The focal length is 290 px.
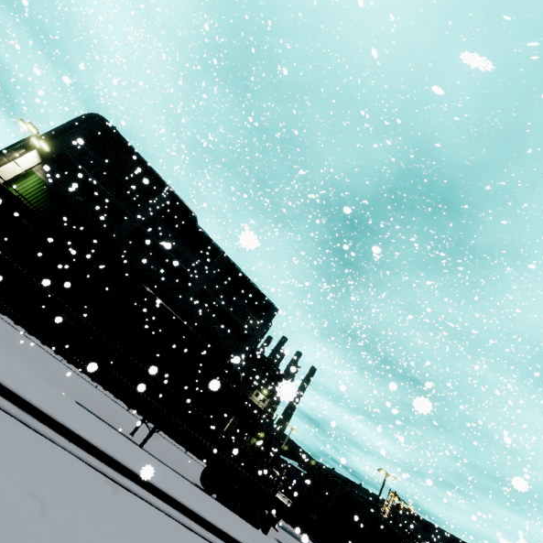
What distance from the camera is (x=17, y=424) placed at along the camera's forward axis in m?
5.65

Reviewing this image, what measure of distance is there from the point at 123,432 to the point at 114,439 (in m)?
4.95

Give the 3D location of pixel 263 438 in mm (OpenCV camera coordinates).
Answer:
(-1064, 21792, 37908)

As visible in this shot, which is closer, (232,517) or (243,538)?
(243,538)

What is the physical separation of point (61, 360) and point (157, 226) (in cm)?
1569

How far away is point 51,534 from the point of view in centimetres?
357

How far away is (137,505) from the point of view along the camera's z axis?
6138mm

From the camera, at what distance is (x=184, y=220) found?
95.1ft

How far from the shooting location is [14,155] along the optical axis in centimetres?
2344

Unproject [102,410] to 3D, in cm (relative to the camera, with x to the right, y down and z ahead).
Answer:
(-743, 613, 1291)

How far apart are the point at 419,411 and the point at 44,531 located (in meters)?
4.57

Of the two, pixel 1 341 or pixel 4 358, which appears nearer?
pixel 4 358

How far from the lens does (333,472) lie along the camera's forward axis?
67654 mm

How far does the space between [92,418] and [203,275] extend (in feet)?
68.1

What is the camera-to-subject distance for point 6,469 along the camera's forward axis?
413 centimetres

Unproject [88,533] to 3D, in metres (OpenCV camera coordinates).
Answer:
(-2.56, 3.68, 4.09)

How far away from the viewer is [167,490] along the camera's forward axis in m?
7.27

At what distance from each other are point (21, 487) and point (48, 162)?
2724 cm

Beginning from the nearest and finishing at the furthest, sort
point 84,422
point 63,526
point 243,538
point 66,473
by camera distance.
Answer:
point 63,526 < point 66,473 < point 84,422 < point 243,538

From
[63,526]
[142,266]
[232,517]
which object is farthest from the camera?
[142,266]

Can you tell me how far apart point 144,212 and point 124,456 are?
23246mm

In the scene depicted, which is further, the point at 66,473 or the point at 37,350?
the point at 37,350

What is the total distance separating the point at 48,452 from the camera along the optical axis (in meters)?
5.45
